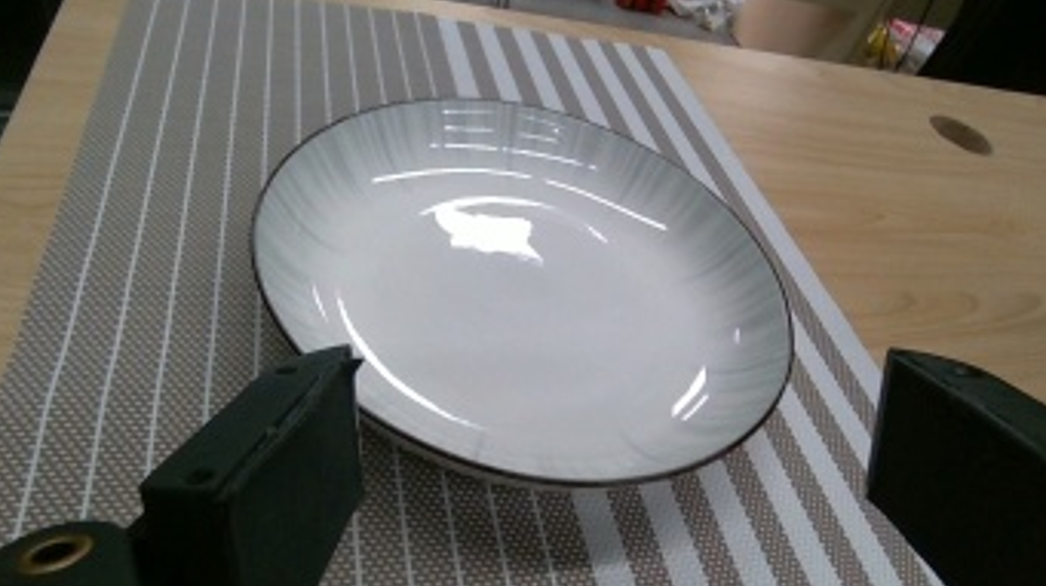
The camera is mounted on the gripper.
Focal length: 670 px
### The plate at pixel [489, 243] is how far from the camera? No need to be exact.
10 inches

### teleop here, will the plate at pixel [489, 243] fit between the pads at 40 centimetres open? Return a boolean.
true

